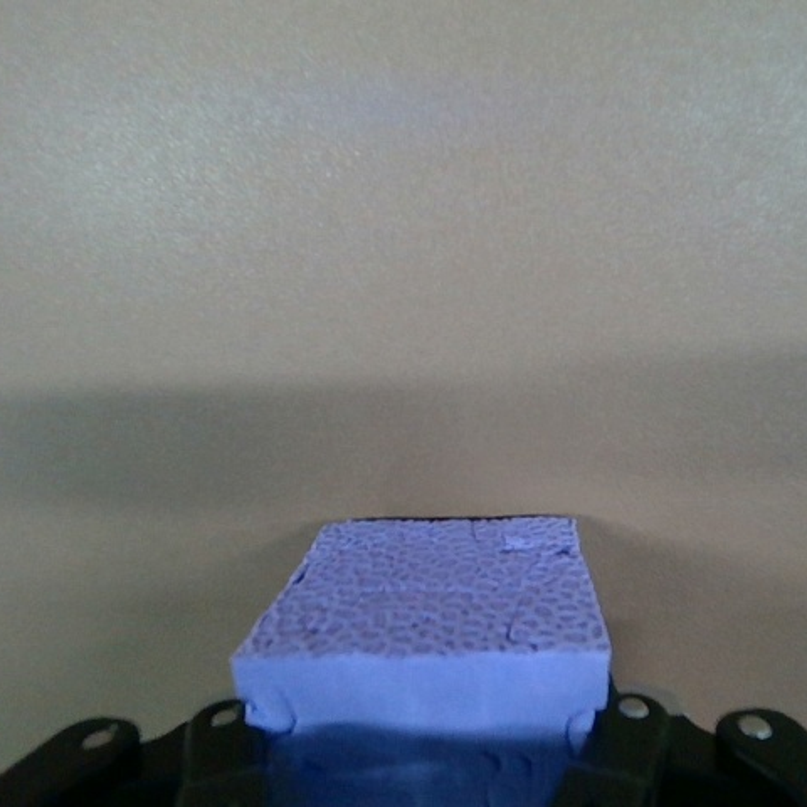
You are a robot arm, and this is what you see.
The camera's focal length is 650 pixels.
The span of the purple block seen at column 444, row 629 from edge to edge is 64 millimeters.
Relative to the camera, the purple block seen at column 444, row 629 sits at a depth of 118 millimeters.
